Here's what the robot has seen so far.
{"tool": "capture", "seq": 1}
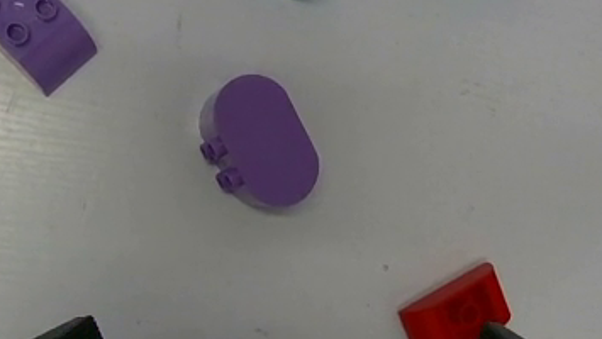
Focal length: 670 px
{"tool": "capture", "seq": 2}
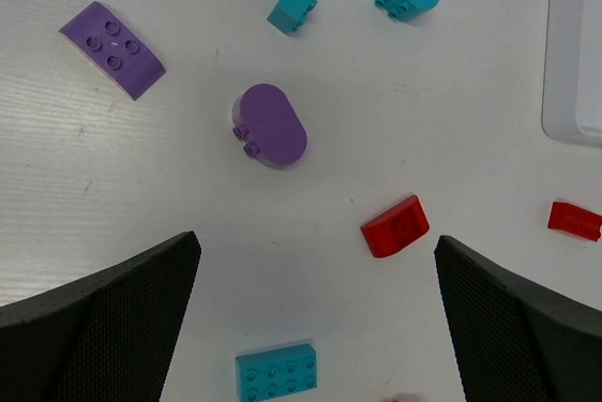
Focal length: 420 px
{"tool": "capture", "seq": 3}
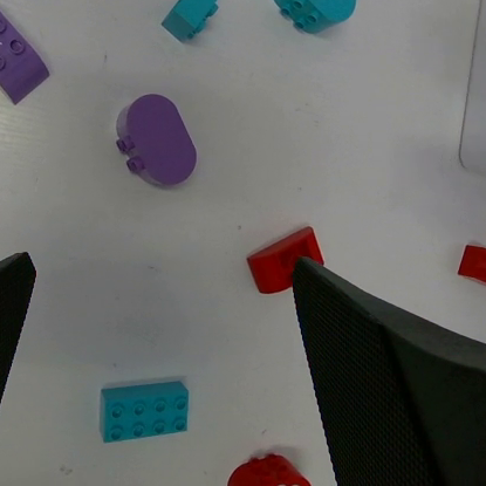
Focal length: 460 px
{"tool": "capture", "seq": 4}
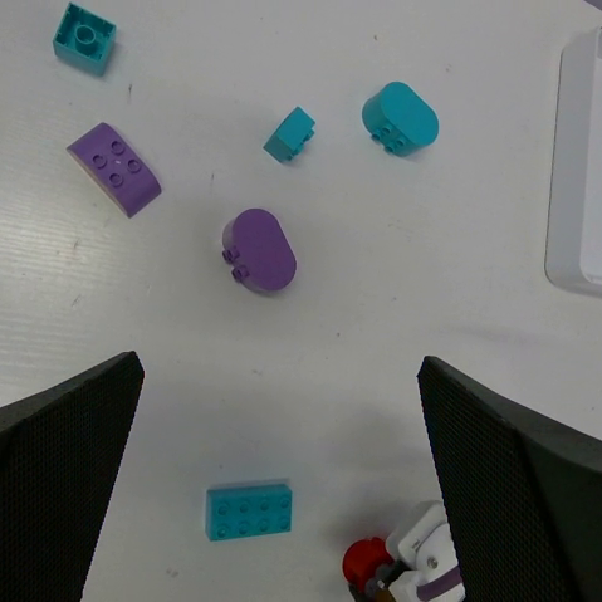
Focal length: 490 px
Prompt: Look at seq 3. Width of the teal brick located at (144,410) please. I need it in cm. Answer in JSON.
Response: {"result_cm": 3.7}

